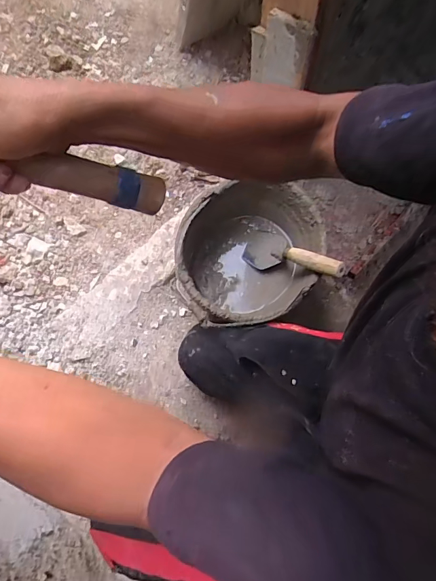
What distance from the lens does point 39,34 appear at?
3.828 ft

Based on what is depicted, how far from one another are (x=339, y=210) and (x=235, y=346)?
43.4 centimetres

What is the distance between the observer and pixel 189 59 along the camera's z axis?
107.3cm

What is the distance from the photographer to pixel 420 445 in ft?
0.696

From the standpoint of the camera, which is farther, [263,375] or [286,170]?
[263,375]

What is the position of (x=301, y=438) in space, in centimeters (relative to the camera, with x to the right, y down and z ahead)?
(11.8, 21.0, 56.3)

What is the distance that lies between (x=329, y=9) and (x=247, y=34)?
0.540 metres

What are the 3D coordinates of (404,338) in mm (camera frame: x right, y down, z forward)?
(118, 30, 251)

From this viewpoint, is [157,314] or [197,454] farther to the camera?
[157,314]

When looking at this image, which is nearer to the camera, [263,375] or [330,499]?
[330,499]

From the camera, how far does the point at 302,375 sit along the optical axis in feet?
2.076

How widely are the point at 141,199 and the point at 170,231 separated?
22.32 inches

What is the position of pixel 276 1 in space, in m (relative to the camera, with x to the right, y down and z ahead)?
(0.113, -0.554, 0.759)

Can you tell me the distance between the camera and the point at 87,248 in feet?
3.087

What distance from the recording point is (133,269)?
35.28 inches

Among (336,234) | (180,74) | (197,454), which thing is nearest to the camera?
(197,454)

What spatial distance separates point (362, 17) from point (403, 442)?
0.767 meters

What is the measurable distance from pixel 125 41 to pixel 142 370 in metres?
0.944

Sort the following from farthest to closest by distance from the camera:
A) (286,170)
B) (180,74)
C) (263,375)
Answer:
1. (180,74)
2. (263,375)
3. (286,170)

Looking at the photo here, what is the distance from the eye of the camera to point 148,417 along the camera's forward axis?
32.2cm

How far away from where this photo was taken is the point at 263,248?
32.62 inches

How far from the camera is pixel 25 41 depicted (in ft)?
3.857

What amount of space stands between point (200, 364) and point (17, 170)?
19.30 inches
